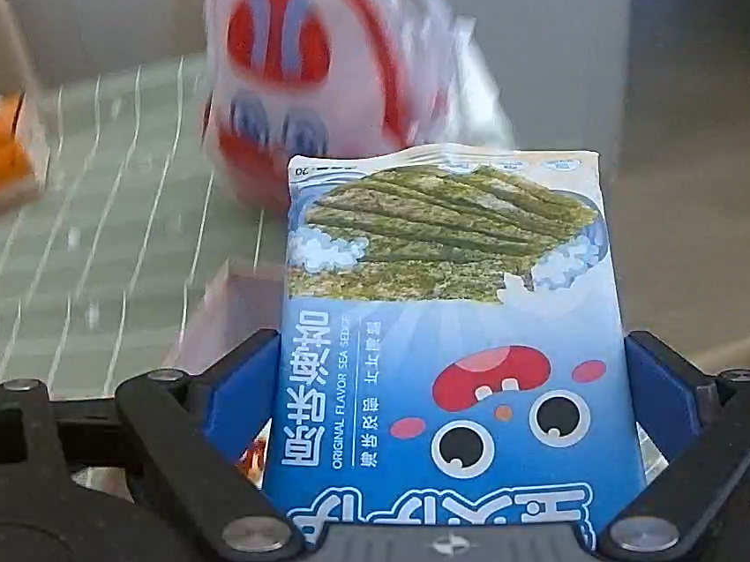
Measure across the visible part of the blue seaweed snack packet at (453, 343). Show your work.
True size ≈ 6.6 cm
Edge pixels: (281, 340), (625, 347)
Size in the image = √((625 - 281)² + (347 - 340)²) = 344 px
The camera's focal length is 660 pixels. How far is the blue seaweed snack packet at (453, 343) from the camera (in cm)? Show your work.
Distance from the camera = focal length · true size / size in the image = 660 · 6.6 / 344 = 12.7 cm
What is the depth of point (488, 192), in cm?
14.0
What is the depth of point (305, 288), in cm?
12.4
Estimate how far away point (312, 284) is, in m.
0.125
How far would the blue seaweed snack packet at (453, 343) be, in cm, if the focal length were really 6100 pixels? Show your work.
Distance from the camera = focal length · true size / size in the image = 6100 · 6.6 / 344 = 117.0 cm
